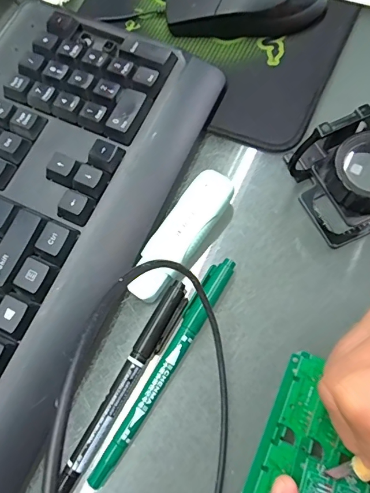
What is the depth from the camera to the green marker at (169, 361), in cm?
21.8
